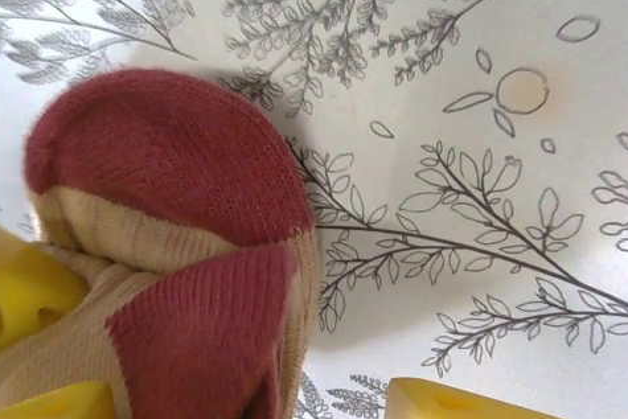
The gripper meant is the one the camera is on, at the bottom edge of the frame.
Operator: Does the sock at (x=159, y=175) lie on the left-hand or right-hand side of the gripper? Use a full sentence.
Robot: To center on the sock at (x=159, y=175), the arm must translate left.
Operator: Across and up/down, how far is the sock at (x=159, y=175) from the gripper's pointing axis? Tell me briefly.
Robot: Move 2.0 centimeters to the left and 3.0 centimeters up.
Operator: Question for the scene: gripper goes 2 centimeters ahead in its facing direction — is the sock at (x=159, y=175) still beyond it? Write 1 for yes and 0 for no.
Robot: 1
